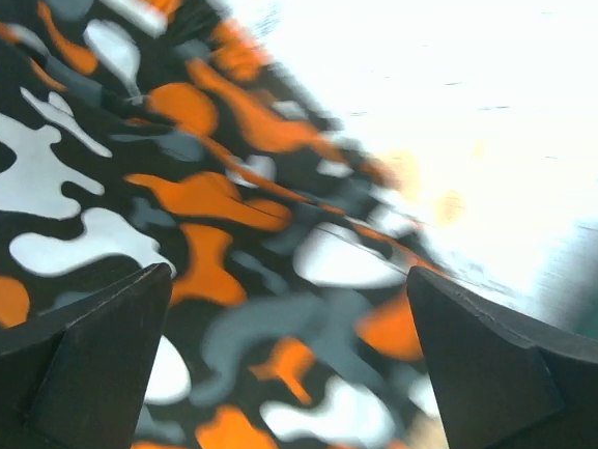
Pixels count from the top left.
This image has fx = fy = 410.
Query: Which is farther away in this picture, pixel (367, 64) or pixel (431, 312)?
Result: Pixel (367, 64).
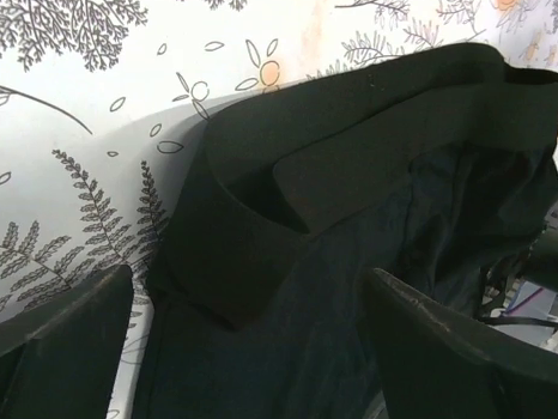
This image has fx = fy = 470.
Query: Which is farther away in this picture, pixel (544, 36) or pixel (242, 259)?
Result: Pixel (544, 36).
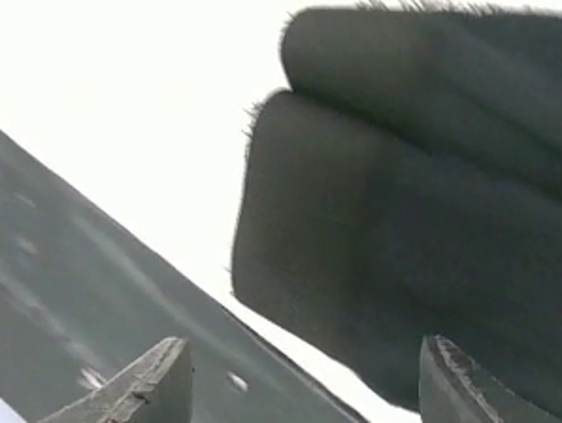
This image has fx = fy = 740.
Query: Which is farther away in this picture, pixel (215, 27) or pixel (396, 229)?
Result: Pixel (215, 27).
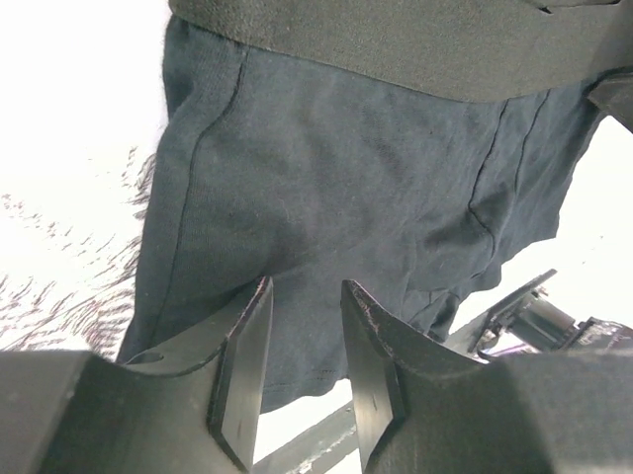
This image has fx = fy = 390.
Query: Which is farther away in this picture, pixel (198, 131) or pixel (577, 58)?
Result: Pixel (577, 58).
